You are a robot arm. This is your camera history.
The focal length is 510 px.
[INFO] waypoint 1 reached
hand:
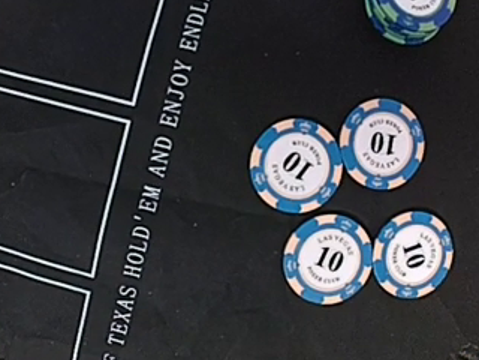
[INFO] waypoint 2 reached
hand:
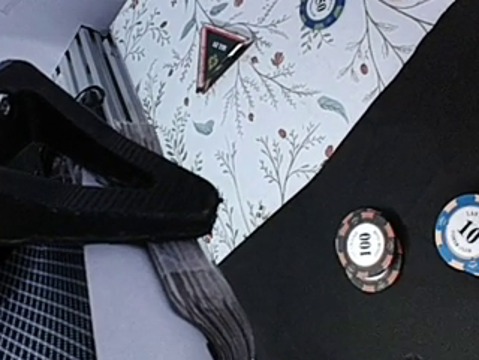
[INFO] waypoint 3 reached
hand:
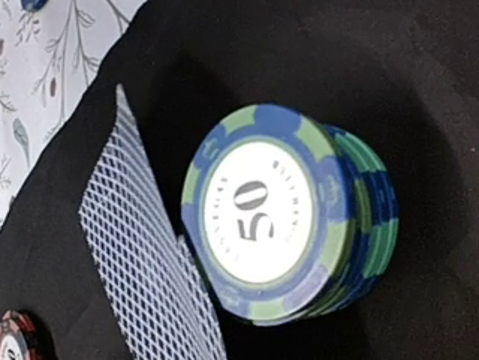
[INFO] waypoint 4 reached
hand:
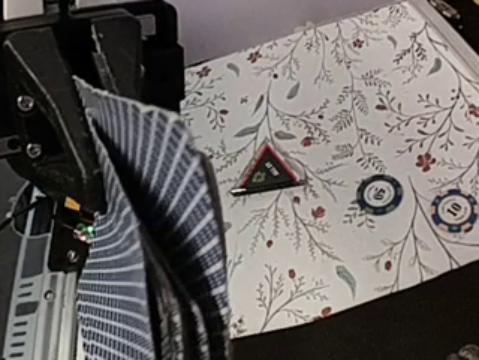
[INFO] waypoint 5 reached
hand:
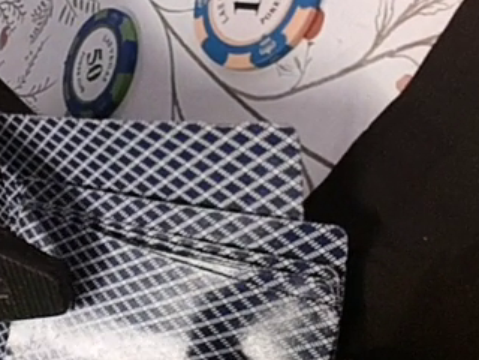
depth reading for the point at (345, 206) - 103 mm
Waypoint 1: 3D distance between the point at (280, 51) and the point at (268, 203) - 65 mm
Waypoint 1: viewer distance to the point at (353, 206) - 220 mm
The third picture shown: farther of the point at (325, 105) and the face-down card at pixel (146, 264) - The face-down card at pixel (146, 264)
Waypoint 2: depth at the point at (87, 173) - 131 mm
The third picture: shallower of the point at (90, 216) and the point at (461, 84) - The point at (461, 84)
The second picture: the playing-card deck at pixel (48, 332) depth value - 110 mm
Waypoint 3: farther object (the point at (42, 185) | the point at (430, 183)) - The point at (42, 185)
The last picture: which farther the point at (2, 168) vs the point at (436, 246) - The point at (2, 168)
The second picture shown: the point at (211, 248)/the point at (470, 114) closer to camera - The point at (470, 114)
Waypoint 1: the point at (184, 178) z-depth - 214 mm
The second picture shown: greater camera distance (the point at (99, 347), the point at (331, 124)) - The point at (331, 124)
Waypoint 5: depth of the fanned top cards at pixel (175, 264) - 113 mm
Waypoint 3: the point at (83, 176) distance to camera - 167 mm
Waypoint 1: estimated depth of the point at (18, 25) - 205 mm
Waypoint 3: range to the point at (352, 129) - 100 mm
